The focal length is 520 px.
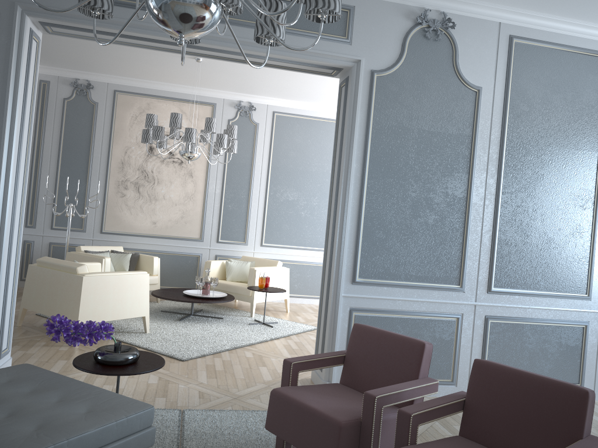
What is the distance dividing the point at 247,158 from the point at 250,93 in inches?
33.8

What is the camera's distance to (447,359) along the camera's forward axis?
3599 mm

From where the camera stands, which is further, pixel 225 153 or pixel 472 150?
pixel 225 153

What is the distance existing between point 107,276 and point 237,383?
1522mm

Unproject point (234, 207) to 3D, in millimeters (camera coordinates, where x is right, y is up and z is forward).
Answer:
(-863, 94, 6923)

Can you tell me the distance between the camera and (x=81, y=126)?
6529mm

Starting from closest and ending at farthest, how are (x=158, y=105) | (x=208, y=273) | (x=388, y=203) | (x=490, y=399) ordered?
(x=490, y=399), (x=388, y=203), (x=208, y=273), (x=158, y=105)

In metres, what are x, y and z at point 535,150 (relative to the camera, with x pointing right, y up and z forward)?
(1.70, 0.46, 3.73)

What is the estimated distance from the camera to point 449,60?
11.8ft

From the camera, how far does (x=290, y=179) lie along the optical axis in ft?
23.2

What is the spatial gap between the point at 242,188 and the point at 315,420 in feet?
16.6

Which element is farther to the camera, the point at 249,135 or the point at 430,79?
the point at 249,135

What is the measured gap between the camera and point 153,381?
11.1 ft

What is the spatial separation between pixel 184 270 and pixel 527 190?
4494 mm

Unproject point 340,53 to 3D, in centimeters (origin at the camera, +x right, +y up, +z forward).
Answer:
(27, 107, 343)

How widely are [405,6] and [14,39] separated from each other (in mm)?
2470

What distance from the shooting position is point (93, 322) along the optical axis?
2.38 metres

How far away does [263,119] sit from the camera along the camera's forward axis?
22.9ft

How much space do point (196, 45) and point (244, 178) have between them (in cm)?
368

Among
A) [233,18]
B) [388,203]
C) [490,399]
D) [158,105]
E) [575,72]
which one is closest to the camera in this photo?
[490,399]

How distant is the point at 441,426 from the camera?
305 cm

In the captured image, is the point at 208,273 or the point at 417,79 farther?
the point at 208,273

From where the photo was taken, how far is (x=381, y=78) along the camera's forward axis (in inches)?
137
